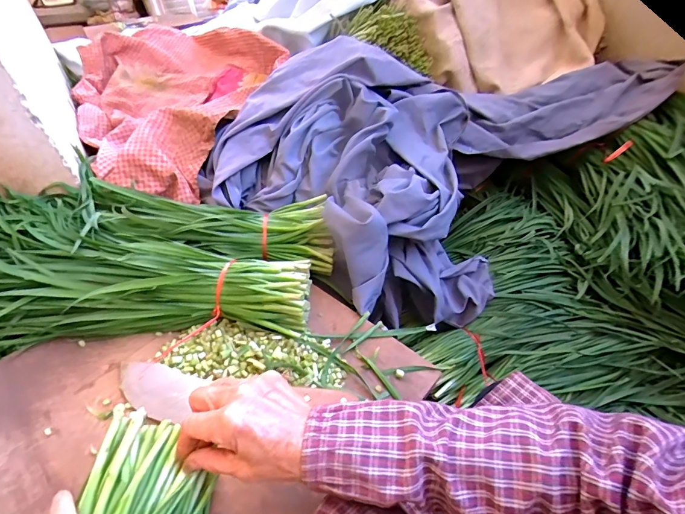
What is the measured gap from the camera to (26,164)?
1.921 feet

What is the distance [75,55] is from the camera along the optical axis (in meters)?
1.006

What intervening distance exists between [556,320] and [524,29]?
67.6cm

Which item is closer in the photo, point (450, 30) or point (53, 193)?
point (53, 193)

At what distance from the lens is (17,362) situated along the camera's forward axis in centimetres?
48.5

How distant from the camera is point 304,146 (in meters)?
0.626

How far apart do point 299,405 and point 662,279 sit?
63.9 cm

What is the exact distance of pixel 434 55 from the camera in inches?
33.99

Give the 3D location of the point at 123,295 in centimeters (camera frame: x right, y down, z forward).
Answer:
(-28.2, 5.0, 49.4)

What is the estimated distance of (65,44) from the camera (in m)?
1.012

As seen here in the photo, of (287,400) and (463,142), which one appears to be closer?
(287,400)

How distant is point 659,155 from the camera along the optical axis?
740 millimetres

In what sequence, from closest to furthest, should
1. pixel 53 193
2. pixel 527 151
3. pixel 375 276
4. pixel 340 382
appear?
pixel 340 382
pixel 375 276
pixel 53 193
pixel 527 151

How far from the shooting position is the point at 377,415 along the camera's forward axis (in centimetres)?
30.6

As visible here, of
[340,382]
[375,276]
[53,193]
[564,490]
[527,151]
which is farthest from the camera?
[527,151]

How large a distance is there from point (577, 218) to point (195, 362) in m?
0.731

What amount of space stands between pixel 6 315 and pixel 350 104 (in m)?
0.593

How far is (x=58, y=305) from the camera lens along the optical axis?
19.76 inches

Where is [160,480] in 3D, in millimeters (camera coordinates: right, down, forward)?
(-150, 184, 317)

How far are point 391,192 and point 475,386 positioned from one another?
379mm

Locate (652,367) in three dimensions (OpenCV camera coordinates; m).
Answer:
(0.510, 0.181, 0.644)

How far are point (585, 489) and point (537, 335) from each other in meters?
0.475

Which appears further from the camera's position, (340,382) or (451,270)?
(451,270)
